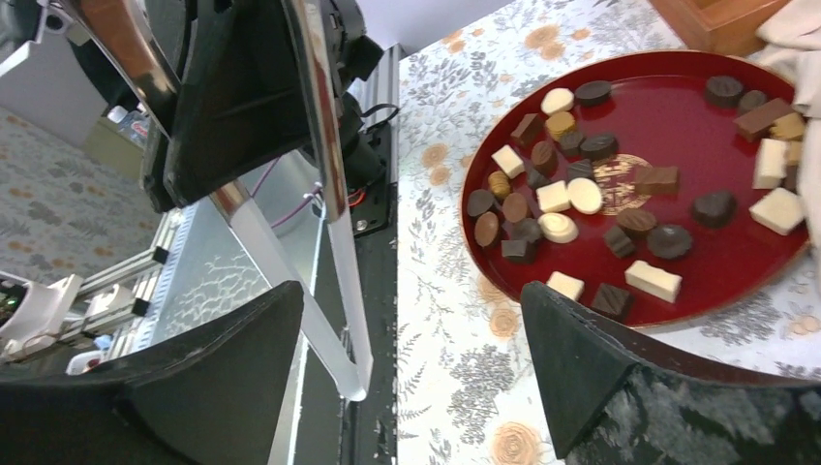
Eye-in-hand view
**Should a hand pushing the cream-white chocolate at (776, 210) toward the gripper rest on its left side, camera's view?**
No.

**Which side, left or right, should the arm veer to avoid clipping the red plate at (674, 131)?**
Left.

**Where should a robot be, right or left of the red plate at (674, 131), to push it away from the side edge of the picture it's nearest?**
Right.

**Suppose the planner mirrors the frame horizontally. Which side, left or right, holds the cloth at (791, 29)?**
Left.

